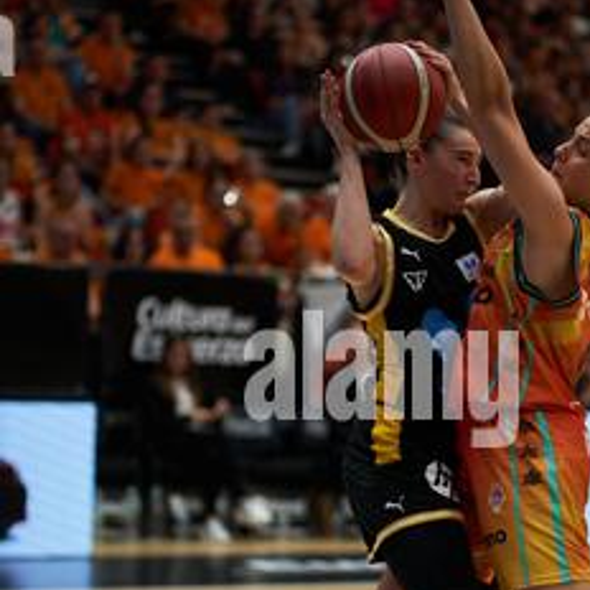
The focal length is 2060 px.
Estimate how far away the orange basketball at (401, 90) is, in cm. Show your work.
Edge pixels: (394, 41), (394, 153)
True size ~ 26.5 cm
Size in the image = 153 - 41 = 112 px
Depth = focal length * true size / size in the image = 2060 * 26.5 / 112 = 487.4 cm
